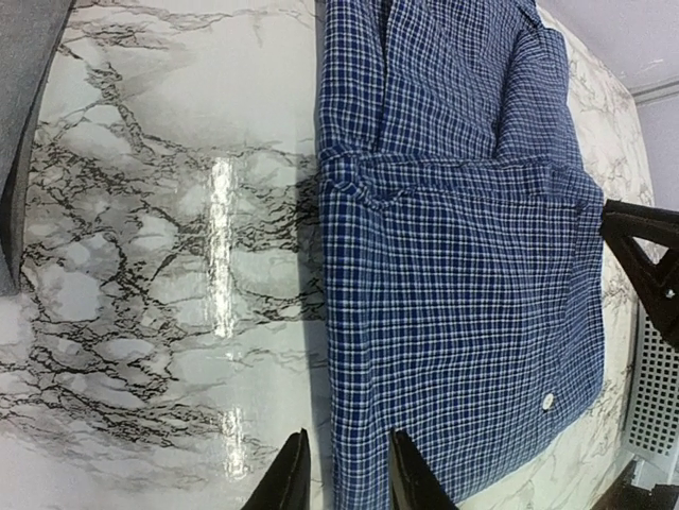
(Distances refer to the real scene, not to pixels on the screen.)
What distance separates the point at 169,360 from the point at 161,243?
0.051 metres

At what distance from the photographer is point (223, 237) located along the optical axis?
0.154 metres

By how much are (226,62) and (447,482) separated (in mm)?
263

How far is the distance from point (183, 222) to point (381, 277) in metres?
0.094

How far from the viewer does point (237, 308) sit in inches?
6.11

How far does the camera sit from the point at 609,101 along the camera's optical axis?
417 mm

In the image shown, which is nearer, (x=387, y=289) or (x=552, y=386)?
(x=387, y=289)

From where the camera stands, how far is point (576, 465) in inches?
12.43

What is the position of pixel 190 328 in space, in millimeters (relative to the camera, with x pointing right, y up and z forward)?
(-68, -29, 145)

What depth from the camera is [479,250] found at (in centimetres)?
18.9

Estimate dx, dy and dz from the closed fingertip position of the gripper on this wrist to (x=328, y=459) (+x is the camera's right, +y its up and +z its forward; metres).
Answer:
(-0.011, -0.052, 0.079)

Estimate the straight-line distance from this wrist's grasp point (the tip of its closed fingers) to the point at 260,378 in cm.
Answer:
7.7

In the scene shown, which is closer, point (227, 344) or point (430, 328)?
point (227, 344)

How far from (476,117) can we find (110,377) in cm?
25.8

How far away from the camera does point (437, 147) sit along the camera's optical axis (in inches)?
7.76

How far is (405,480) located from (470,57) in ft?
0.918

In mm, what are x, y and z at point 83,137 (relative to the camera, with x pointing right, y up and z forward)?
(-117, 55, 123)

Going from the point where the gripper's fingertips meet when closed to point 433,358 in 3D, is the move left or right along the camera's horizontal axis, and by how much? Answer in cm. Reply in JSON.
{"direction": "right", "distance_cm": 4.4}

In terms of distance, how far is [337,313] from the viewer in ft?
0.489

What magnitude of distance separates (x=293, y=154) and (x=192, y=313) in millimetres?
90

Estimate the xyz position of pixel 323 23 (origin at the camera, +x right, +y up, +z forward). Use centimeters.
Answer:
(-1.4, 14.3, 18.3)

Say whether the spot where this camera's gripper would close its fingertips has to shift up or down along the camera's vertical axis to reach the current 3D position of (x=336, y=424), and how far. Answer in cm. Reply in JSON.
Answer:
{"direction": "down", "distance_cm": 2.2}

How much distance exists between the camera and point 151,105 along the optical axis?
13.8 cm

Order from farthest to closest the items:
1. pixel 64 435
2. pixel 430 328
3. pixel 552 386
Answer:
pixel 552 386
pixel 430 328
pixel 64 435

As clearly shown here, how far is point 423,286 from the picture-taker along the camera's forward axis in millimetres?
180

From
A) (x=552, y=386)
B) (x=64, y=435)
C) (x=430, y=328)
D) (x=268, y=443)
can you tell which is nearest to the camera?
(x=64, y=435)

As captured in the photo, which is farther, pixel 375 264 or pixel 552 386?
pixel 552 386
